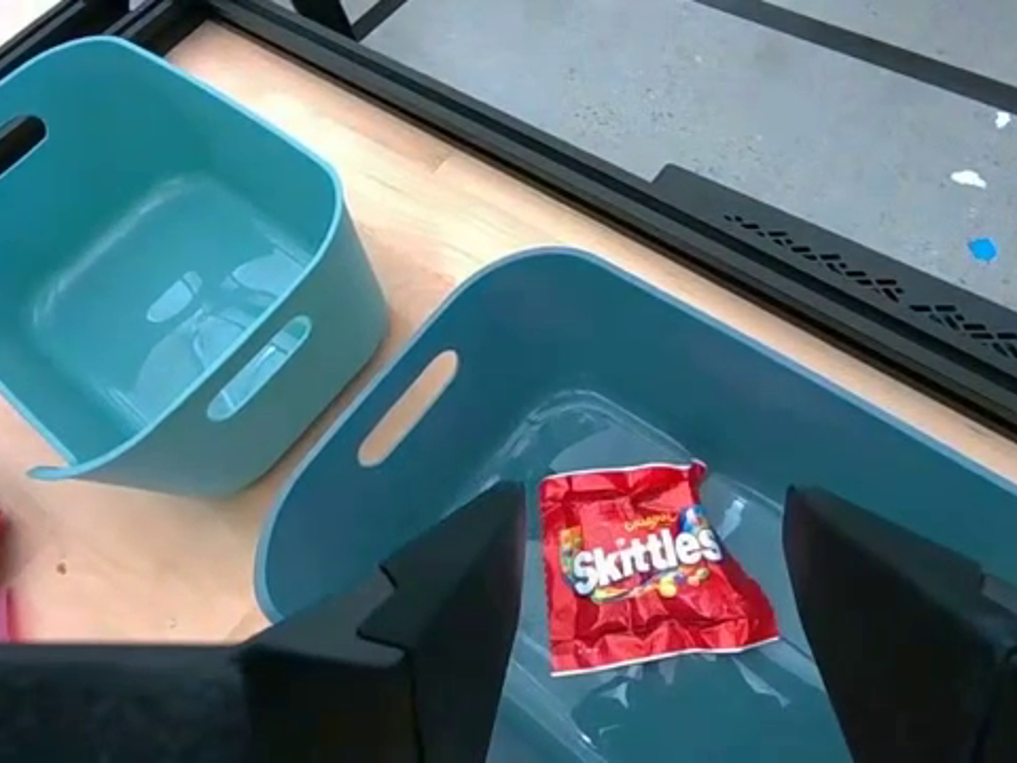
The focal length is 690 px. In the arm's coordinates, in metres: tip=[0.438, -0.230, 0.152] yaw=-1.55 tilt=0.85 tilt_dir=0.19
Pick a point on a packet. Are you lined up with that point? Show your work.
Packet: pixel (655, 596)
Where the gripper would land if lowered vertically: (703, 627)
Gap right in the picture ≈ -0.016 m
Gap up in the picture ≈ 0.009 m
Picture right, in the arm's axes = (cos(yaw), sin(yaw)) = (cos(-1.55), sin(-1.55)) = (0.021, -1.000)
Picture up, in the arm's axes = (-sin(yaw), cos(yaw)) = (1.000, 0.021)
Move = gap right × picture right + gap up × picture up = -0.016 × (0.021, -1.000) + 0.009 × (1.000, 0.021) = (0.009, 0.016) m
New position = tip + move = (0.438, -0.230) + (0.009, 0.016) = (0.447, -0.214) m
Length of the move = √(0.009² + 0.016²) = 0.018 m
Lined up (within 0.02 m)? 0.018 < 0.02, so yes
